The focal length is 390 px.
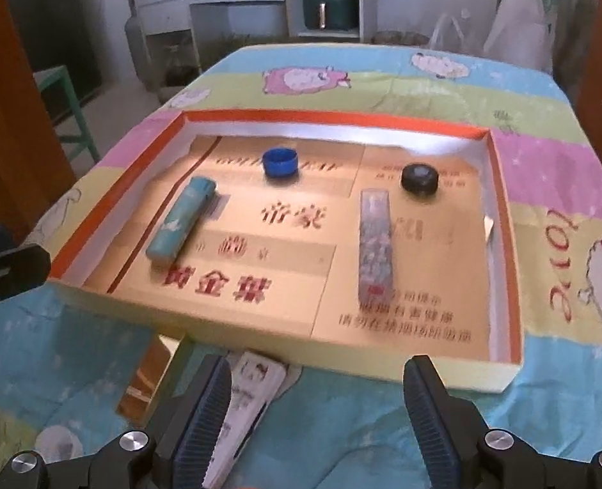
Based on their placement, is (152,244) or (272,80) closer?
(152,244)

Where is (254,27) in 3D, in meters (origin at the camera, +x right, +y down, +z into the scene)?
(-0.258, -1.151, 1.866)

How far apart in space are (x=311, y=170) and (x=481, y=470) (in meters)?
0.288

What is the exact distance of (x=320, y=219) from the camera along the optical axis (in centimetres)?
28.3

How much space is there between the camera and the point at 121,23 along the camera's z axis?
7.364 feet

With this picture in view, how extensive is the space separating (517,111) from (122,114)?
2.251m

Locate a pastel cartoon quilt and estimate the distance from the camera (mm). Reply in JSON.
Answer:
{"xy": [570, 270], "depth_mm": 233}

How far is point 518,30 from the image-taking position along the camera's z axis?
108.4cm

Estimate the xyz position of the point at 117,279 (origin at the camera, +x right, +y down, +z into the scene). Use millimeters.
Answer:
(-135, 25, 267)

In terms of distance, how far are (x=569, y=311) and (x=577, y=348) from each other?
0.091 ft

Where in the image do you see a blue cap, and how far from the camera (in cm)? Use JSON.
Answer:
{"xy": [278, 161], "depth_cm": 32.8}

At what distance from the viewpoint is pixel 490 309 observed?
0.717 ft

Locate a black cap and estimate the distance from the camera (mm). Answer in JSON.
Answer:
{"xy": [420, 177], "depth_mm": 292}

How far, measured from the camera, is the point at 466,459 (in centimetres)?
6.7

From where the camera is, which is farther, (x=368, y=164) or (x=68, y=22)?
(x=68, y=22)

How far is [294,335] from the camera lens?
18.6cm

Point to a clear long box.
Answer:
(376,242)

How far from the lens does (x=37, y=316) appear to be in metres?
0.248

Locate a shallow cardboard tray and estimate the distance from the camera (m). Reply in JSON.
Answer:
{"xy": [503, 219], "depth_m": 0.239}

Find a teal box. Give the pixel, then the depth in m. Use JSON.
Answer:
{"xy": [181, 219], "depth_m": 0.284}

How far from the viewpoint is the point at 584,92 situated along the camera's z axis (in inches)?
31.05

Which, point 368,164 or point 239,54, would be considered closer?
point 368,164

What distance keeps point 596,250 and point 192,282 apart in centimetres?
30.2
